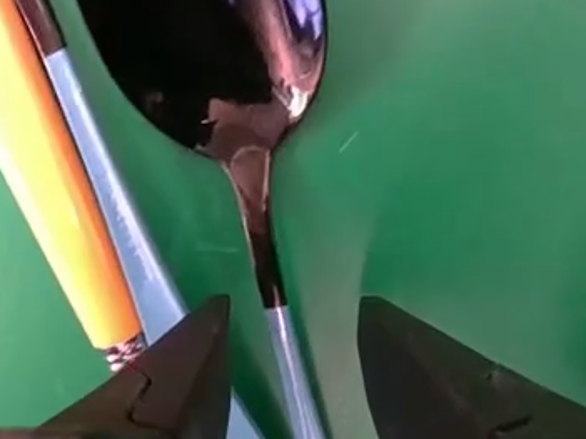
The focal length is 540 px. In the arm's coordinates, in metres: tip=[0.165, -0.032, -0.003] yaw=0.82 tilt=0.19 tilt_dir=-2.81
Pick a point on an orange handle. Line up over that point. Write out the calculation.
Orange handle: at (9, 117)
Spot straight below the gripper: (298, 311)
Error right in the image ≈ -0.056 m
Error up in the image ≈ 0.039 m
Image right, in the arm's axes = (cos(yaw), sin(yaw)) = (cos(0.82), sin(0.82)) = (0.682, 0.731)
Image up, in the arm's axes = (-sin(yaw), cos(yaw)) = (-0.731, 0.682)
Move = error right × image right + error up × image up = -0.056 × (0.682, 0.731) + 0.039 × (-0.731, 0.682) = (-0.067, -0.014) m
Target = tip + move = (0.165, -0.032) + (-0.067, -0.014) = (0.098, -0.046) m
Length of the move = √((-0.067)² + (-0.014)²) = 0.068 m
Lined up to begin with (within 0.02 m)? 0.068 ≥ 0.02, so no
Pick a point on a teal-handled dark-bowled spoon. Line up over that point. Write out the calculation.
Teal-handled dark-bowled spoon: at (242, 102)
Spot straight below the gripper: (298, 311)
Error right in the image ≈ -0.011 m
Error up in the image ≈ 0.042 m
Image right, in the arm's axes = (cos(yaw), sin(yaw)) = (cos(0.82), sin(0.82)) = (0.682, 0.731)
Image up, in the arm's axes = (-sin(yaw), cos(yaw)) = (-0.731, 0.682)
Move = error right × image right + error up × image up = -0.011 × (0.682, 0.731) + 0.042 × (-0.731, 0.682) = (-0.038, 0.021) m
Target = tip + move = (0.165, -0.032) + (-0.038, 0.021) = (0.127, -0.011) m
Length of the move = √((-0.038)² + 0.021²) = 0.043 m
Lined up to begin with (within 0.02 m)? 0.043 ≥ 0.02, so no
